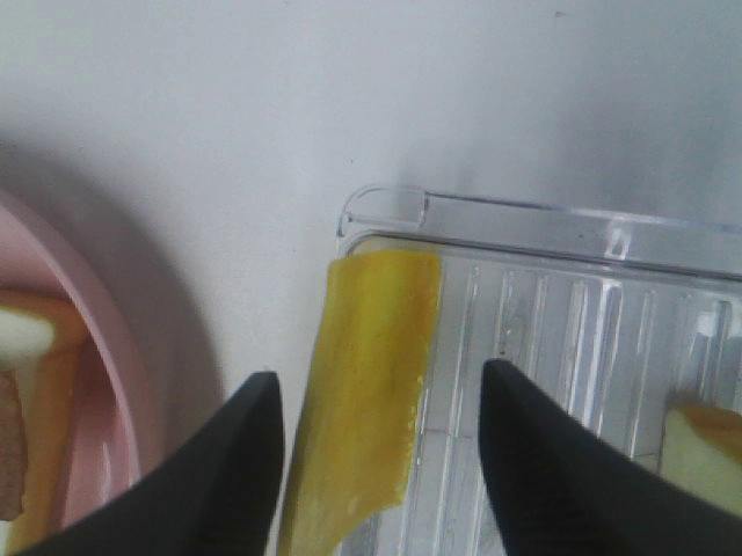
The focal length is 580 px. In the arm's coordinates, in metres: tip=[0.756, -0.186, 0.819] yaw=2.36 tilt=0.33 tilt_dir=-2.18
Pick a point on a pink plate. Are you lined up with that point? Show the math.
Pink plate: at (114, 443)
Going straight down, the gripper lands at: (377, 358)
Error right in the picture ≈ -0.085 m
Error up in the picture ≈ -0.032 m
Picture right, in the arm's axes = (cos(yaw), sin(yaw)) = (cos(2.36), sin(2.36)) = (-0.710, 0.704)
Picture up, in the arm's axes = (-sin(yaw), cos(yaw)) = (-0.704, -0.710)
Move = error right × picture right + error up × picture up = -0.085 × (-0.710, 0.704) + (-0.032) × (-0.704, -0.710) = (0.083, -0.037) m
Target = tip + move = (0.756, -0.186) + (0.083, -0.037) = (0.839, -0.223) m
Length of the move = √(0.083² + (-0.037)²) = 0.091 m
Lined up (within 0.02 m)? 0.091 ≥ 0.02, so no
